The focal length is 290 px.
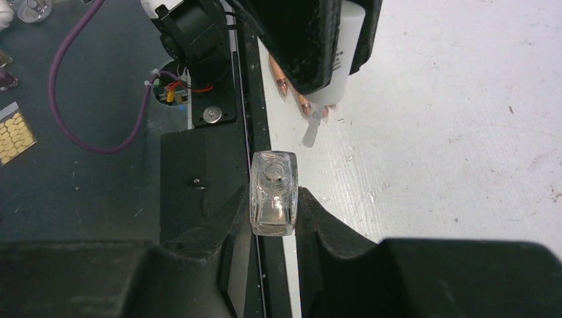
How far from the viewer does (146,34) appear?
532 mm

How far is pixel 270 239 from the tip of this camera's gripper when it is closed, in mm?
249

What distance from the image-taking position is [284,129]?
43.3 centimetres

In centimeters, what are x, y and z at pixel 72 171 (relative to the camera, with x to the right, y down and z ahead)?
(-32.5, 2.0, 44.9)

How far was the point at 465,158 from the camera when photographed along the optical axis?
38.6cm

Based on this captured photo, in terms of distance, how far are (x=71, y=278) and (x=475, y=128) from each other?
0.48m

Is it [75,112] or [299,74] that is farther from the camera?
[75,112]

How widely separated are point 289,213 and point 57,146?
50.7 centimetres

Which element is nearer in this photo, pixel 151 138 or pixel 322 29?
pixel 322 29

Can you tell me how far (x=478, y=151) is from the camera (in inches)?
15.28

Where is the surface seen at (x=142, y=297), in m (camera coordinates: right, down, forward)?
(-0.017, 0.017, 0.035)

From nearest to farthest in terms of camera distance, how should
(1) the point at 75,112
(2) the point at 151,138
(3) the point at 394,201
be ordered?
1. (3) the point at 394,201
2. (2) the point at 151,138
3. (1) the point at 75,112

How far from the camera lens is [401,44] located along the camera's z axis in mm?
462

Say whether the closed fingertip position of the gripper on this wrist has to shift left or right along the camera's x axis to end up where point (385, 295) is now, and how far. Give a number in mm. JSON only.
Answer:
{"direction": "right", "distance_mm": 16}

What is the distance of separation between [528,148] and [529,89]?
0.10 meters

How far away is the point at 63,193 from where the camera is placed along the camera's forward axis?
0.44 m

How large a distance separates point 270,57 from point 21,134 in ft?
1.45

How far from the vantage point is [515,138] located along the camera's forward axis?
38.8cm

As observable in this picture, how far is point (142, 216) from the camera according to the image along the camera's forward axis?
411 mm

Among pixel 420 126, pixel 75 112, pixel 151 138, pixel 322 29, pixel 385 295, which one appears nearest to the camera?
pixel 385 295

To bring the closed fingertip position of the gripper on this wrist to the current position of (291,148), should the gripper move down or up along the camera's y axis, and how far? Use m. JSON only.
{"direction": "up", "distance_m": 0.034}

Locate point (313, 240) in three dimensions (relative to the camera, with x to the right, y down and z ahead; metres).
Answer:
(0.010, 0.023, 0.081)

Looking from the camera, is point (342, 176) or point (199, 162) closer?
point (342, 176)

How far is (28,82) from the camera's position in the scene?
1.720 feet

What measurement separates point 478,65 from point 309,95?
46.3 cm

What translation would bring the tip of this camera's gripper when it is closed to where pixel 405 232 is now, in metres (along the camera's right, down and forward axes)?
(0.164, 0.076, 0.213)
